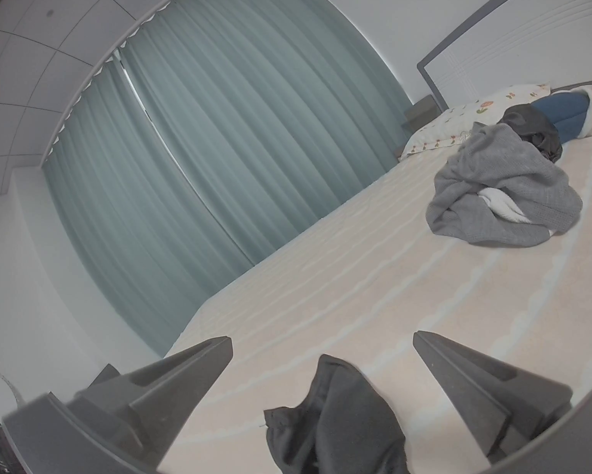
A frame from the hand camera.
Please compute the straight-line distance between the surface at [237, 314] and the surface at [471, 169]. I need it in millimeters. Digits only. 685
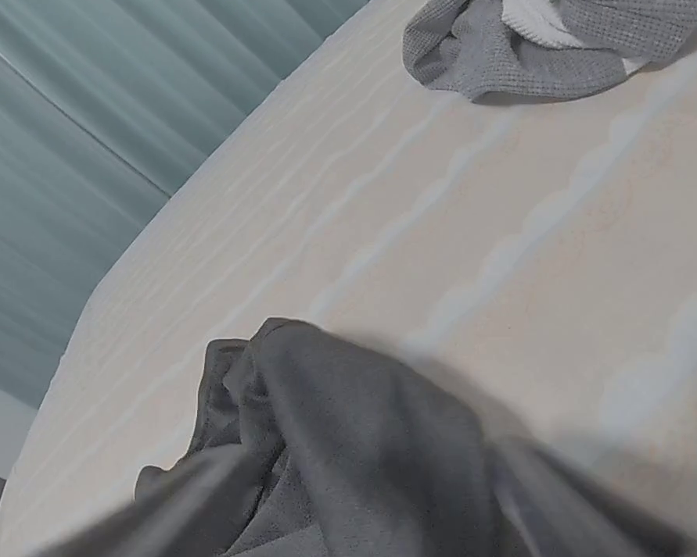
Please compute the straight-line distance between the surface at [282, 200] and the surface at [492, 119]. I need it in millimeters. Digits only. 227
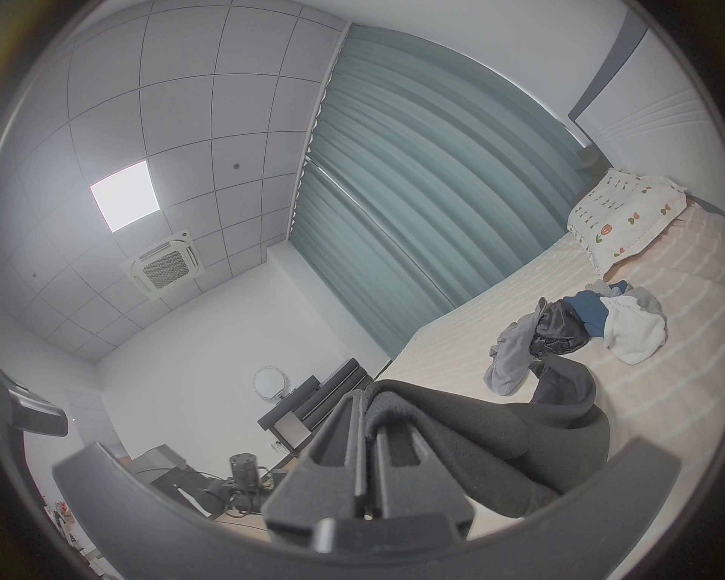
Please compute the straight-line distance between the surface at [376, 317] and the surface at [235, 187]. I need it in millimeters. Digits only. 2526
